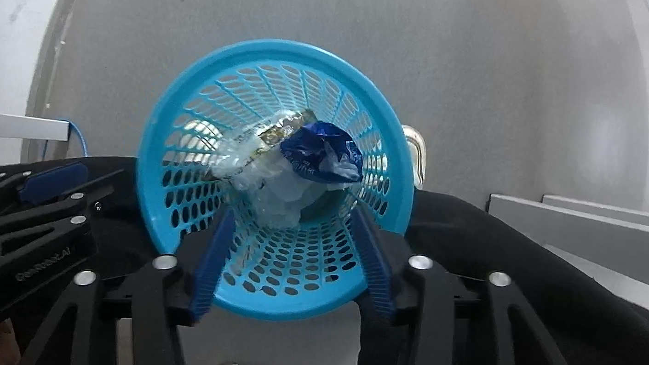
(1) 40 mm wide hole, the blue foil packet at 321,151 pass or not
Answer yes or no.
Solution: No.
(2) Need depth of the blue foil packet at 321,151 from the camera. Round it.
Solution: 0.36 m.
